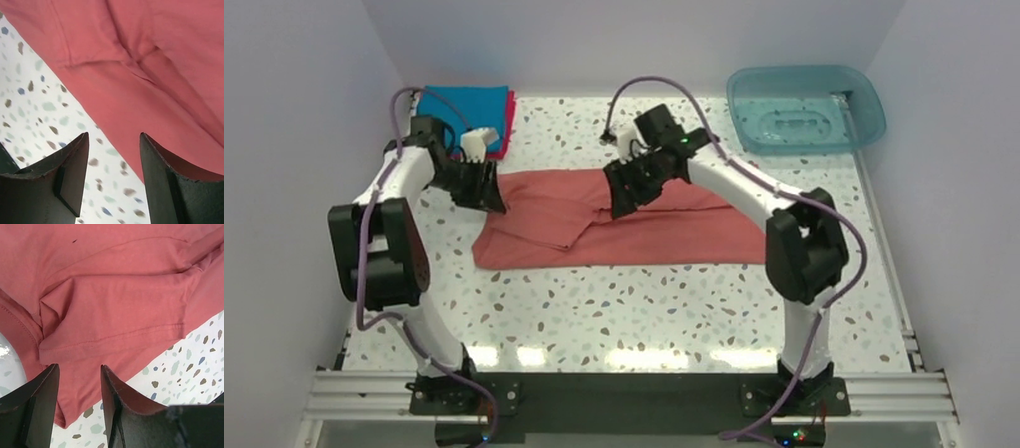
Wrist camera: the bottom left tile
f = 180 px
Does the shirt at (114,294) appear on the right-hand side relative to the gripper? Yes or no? Yes.
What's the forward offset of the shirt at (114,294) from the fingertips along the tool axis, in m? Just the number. 0.088
